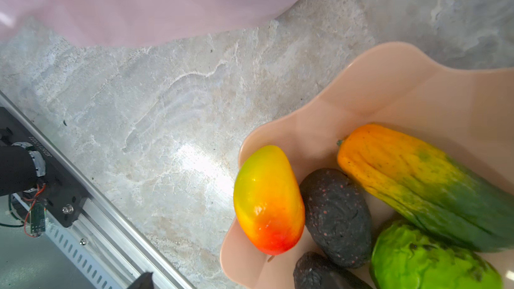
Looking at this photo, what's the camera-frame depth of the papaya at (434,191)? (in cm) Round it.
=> 14 centimetres
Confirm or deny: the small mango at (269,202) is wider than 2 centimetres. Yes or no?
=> yes
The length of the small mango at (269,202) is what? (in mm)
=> 70 millimetres
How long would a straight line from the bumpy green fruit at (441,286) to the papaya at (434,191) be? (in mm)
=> 56 millimetres
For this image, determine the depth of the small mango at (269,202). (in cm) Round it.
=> 14 centimetres
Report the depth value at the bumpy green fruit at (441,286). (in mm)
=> 134 millimetres
